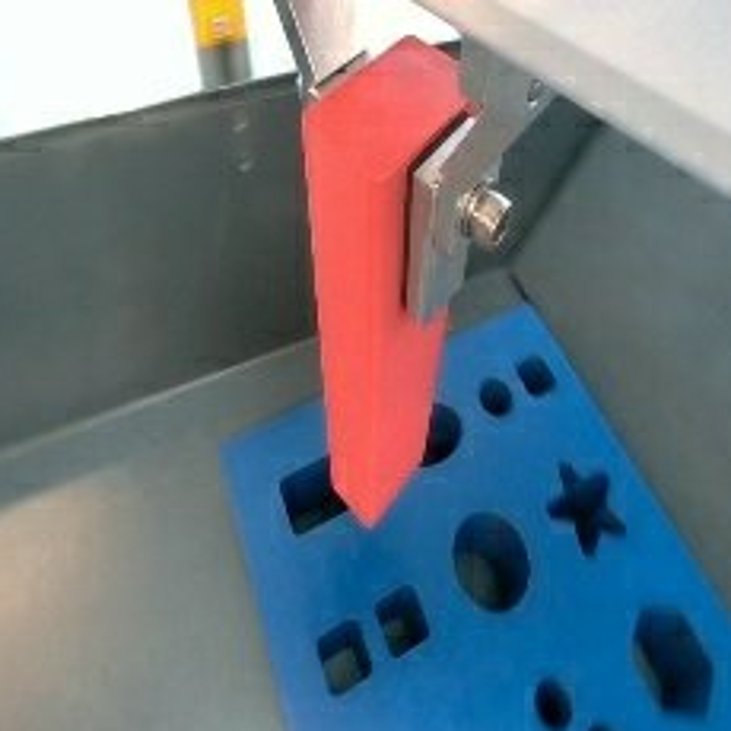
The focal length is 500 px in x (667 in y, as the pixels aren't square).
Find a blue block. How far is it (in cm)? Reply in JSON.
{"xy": [529, 599], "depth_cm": 26.4}
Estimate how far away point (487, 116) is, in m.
0.100
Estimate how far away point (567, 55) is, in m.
0.072
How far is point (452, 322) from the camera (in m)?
0.412
